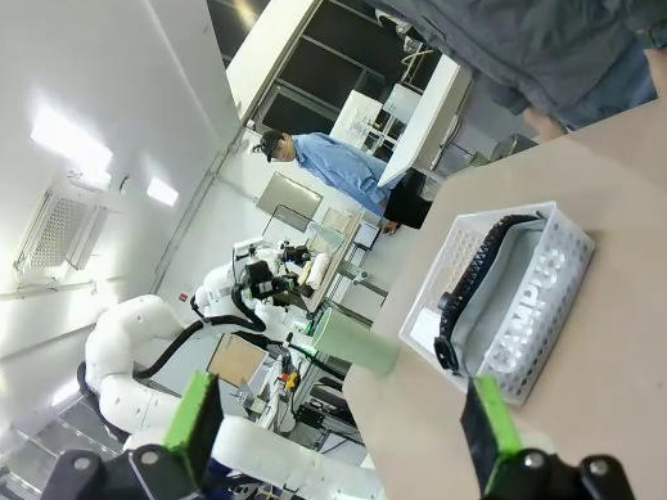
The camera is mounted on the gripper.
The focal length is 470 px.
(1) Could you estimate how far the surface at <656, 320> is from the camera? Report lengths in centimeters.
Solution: 32 centimeters.
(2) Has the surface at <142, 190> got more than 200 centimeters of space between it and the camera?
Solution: Yes.
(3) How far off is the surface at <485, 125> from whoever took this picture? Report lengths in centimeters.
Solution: 326 centimeters.
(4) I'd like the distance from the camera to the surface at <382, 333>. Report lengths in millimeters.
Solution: 1041 millimeters.
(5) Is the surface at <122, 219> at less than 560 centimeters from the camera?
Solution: Yes.
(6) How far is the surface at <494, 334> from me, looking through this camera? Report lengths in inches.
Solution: 19 inches.
